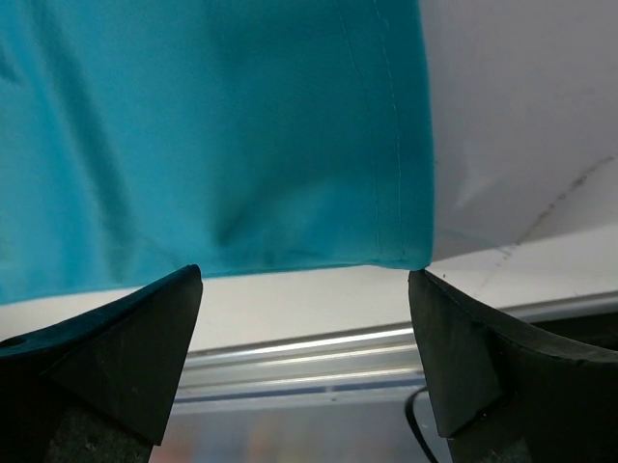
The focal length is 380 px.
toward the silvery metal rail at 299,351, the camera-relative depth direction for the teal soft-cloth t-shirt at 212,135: farther
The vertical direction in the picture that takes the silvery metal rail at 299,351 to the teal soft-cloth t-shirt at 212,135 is up.
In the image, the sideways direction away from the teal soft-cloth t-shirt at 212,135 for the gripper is right.
